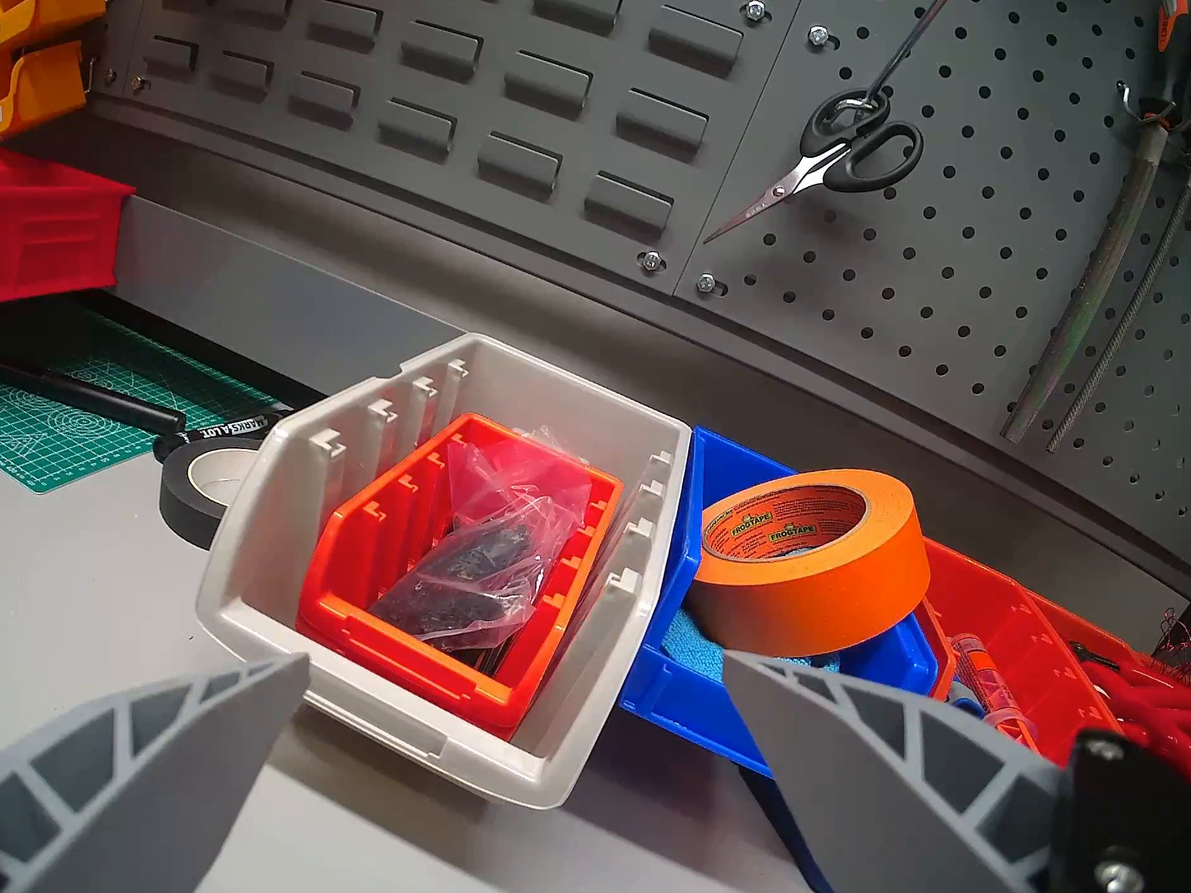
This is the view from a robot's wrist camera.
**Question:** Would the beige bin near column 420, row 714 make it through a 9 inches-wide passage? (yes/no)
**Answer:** yes

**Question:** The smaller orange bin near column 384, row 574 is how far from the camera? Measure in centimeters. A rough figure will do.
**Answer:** 29 centimeters

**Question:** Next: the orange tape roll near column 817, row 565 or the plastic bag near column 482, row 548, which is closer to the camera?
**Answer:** the orange tape roll

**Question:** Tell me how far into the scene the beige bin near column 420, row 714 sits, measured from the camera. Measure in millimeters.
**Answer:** 212 millimeters

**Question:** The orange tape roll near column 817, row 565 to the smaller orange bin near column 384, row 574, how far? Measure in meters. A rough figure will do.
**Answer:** 0.19 meters

